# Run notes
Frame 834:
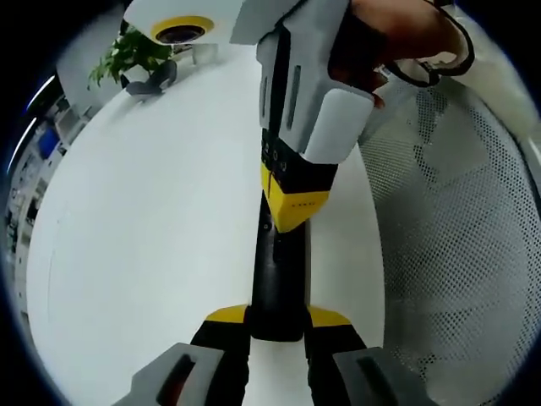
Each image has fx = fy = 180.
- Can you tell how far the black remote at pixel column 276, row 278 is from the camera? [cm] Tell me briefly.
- Looks like 12.5 centimetres.
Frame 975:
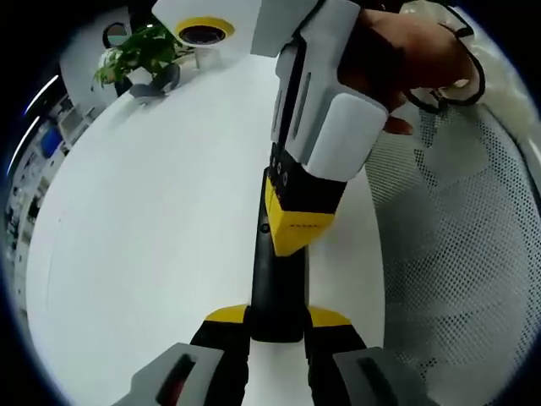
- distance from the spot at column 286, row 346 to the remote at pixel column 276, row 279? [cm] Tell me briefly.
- approx 5.5 centimetres
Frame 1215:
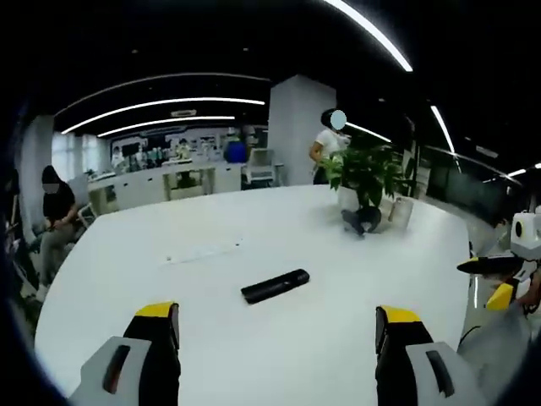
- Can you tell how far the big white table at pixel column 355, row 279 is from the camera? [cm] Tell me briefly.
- Depth: 37.3 centimetres.
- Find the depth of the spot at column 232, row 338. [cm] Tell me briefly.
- Roughly 23.0 centimetres.
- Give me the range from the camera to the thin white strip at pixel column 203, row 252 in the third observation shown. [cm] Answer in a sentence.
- That's 44.8 centimetres.
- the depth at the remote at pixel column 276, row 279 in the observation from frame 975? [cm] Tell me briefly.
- Depth: 12.4 centimetres.
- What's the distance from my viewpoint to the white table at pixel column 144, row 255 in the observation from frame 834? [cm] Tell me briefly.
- Around 14.0 centimetres.
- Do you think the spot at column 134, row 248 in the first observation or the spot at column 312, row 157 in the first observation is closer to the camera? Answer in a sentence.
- The spot at column 312, row 157 in the first observation is closer.
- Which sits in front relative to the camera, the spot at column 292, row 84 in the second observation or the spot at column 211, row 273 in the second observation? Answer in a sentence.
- The nearer one is the spot at column 292, row 84 in the second observation.
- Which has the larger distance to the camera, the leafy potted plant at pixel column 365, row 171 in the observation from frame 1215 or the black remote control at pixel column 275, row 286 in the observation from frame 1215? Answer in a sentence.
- I think the leafy potted plant.
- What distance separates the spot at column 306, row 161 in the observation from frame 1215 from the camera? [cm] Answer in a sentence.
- The camera is 268.3 centimetres from the spot at column 306, row 161 in the observation from frame 1215.
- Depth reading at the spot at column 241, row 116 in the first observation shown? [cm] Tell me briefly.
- Close to 23.1 centimetres.
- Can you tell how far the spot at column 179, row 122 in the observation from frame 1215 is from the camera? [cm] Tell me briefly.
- Close to 362.2 centimetres.
